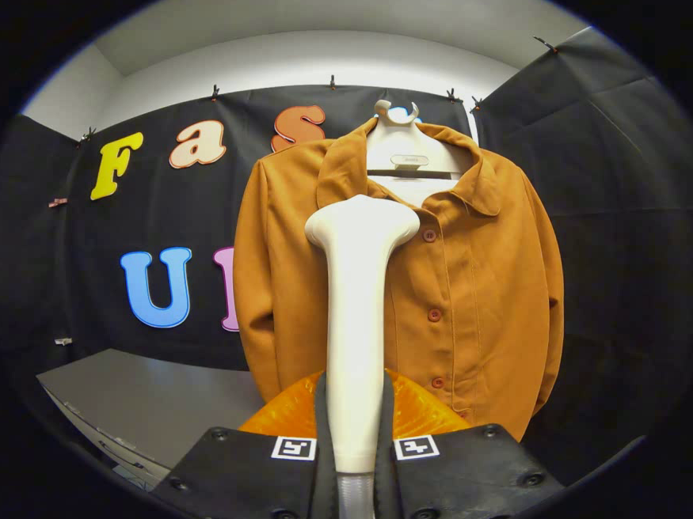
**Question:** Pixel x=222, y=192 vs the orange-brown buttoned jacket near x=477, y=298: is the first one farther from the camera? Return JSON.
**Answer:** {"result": true}

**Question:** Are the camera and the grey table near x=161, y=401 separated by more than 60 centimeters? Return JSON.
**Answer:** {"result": false}

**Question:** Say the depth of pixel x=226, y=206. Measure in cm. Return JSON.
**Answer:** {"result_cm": 78.5}

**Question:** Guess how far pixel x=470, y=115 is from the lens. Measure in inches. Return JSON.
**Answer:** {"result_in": 39.8}

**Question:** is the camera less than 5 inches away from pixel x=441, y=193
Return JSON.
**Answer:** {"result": false}

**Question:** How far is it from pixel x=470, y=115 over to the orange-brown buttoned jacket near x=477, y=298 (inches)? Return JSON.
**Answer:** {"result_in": 50.0}

